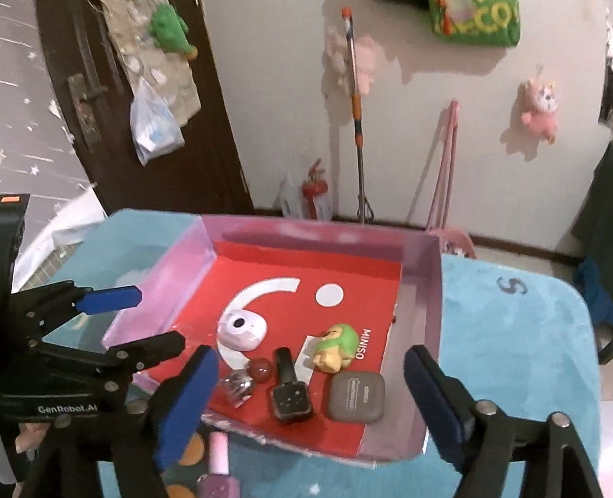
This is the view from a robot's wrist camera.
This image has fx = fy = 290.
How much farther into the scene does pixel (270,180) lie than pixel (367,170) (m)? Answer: Roughly 0.25 m
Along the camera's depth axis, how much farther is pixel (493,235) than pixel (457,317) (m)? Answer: Roughly 0.96 m
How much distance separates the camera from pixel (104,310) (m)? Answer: Roughly 0.19 m
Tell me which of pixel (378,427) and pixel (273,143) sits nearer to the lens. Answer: Pixel (378,427)
